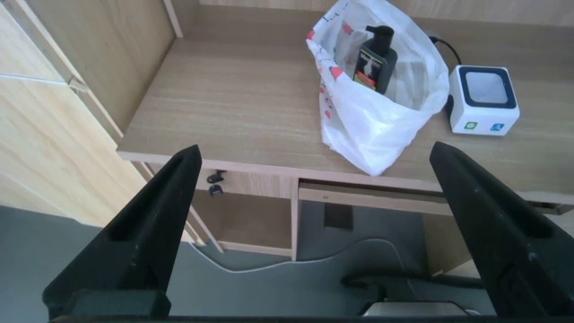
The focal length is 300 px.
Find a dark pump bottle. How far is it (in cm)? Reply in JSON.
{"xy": [378, 55], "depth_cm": 50.6}
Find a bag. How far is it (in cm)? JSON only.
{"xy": [371, 121], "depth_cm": 42.8}
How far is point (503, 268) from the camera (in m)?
0.09
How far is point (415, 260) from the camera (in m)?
1.11
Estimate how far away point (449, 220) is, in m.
1.00
